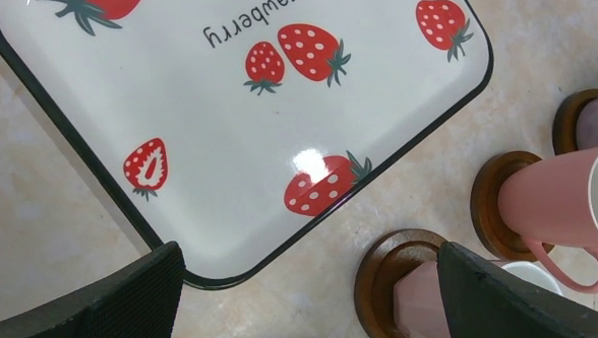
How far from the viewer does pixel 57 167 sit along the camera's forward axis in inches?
11.94

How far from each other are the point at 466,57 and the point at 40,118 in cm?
36.5

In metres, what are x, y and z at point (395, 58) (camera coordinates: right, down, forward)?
(0.086, -0.099, 0.399)

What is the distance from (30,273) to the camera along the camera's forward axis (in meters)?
0.289

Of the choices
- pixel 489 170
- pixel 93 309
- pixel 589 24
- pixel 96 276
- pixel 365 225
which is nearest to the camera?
pixel 93 309

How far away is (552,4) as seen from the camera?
477 millimetres

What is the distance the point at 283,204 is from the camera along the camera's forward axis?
1.140 feet

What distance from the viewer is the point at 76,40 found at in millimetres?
315

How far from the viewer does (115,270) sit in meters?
0.306

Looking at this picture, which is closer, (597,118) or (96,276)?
(96,276)

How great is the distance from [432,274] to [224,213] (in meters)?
0.161

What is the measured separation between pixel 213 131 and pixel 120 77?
7.5 cm

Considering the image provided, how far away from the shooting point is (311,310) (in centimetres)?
34.7

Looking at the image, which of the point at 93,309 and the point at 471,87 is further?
the point at 471,87

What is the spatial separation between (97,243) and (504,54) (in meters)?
0.412

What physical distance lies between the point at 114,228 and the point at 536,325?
288 mm

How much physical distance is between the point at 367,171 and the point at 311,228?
0.229 ft

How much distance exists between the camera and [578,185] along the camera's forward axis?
0.320m

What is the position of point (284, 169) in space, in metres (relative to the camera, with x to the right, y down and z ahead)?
(-0.012, 0.000, 0.352)

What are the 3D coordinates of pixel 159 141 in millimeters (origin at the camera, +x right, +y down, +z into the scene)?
(-102, -20, 324)

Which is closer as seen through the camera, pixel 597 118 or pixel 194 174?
pixel 194 174

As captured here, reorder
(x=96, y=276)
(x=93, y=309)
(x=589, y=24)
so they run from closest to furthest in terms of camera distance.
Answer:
(x=93, y=309), (x=96, y=276), (x=589, y=24)

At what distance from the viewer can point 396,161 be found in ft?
1.224
